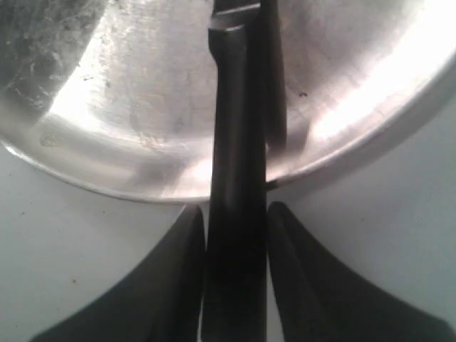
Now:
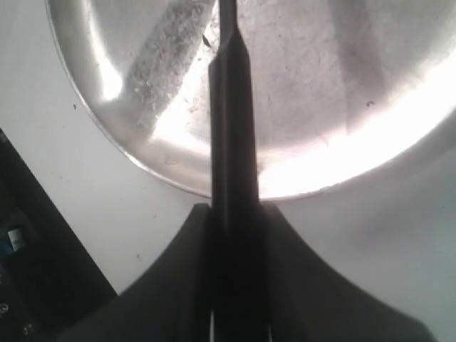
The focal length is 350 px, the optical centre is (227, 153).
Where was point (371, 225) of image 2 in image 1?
hidden
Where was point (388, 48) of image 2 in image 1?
[329, 34]
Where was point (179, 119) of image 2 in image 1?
[68, 88]
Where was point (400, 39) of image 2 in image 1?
[343, 25]
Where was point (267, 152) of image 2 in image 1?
[182, 140]
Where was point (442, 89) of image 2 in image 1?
[380, 86]
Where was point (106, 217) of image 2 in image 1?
out of view
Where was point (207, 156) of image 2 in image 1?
[103, 140]
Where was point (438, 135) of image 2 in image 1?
[369, 137]
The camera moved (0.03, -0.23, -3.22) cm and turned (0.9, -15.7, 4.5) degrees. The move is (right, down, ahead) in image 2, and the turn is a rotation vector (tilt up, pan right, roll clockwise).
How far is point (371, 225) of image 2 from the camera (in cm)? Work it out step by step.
In image 1: hidden, so can't triangulate
Depth by eye ≈ 16.1 cm
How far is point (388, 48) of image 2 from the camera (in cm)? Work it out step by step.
In image 1: (329, 34)
Lens distortion: small
Corrected for the turn = (329, 34) rotated by (-0.9, 15.7, -4.5) degrees = (433, 13)
Shift in x = 433 − 388 = 45 px
Pixels from centre = 433 − 227 = 206 px
Depth = (focal length × move right − pixels from centre × move ahead) ÷ shift = (350 × 0.03 − 206 × (-3.22)) ÷ 45 = (10.5 − (-663.32)) ÷ 45 = 673.82 ÷ 45 = 15.0 cm
